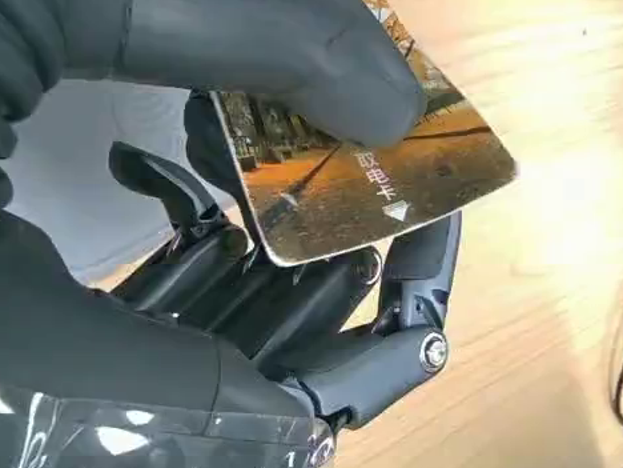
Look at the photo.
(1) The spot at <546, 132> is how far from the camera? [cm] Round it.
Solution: 35cm
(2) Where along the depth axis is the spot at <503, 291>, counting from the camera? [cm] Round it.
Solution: 34cm
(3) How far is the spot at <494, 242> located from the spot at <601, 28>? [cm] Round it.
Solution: 17cm
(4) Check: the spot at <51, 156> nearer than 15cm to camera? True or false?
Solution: False
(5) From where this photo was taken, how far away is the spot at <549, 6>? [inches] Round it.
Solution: 13in
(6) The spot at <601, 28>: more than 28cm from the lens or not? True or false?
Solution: True
